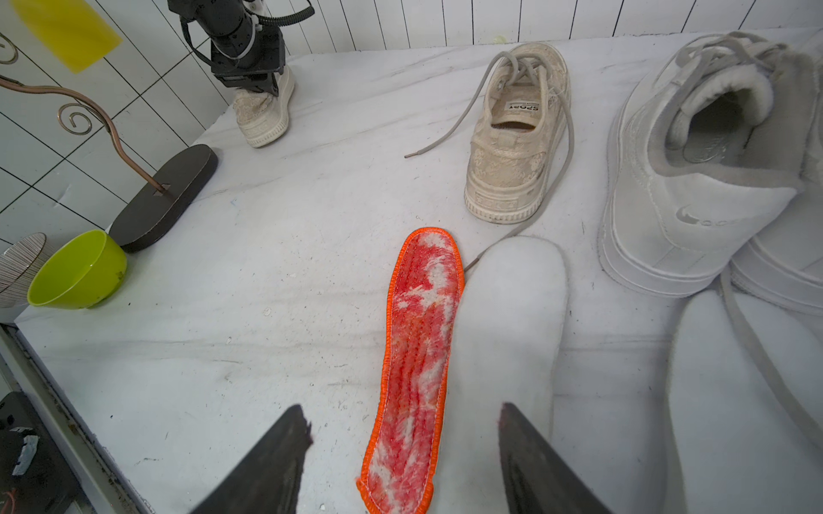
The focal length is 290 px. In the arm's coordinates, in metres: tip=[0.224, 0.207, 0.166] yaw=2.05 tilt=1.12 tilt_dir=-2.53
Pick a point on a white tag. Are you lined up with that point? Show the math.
White tag: at (524, 106)
Where the gripper would land if lowered vertically: (453, 457)
Offset right in the image: about 0.110 m
Offset up in the image: about 0.284 m
Image right, in the arm's axes = (cos(yaw), sin(yaw)) = (cos(2.05), sin(2.05)) = (-0.461, 0.887)
Image up, in the arm's axes = (-sin(yaw), cos(yaw)) = (-0.887, -0.461)
Move = offset right * image right + offset up * image up = 0.110 * (-0.461, 0.887) + 0.284 * (-0.887, -0.461) = (-0.303, -0.033) m
New position = tip + move = (0.224, 0.207) + (-0.303, -0.033) = (-0.079, 0.174) m
Distance to move = sqrt((-0.303)^2 + (-0.033)^2) = 0.305 m
Lined up (within 0.02 m)? 0.305 >= 0.02, so no
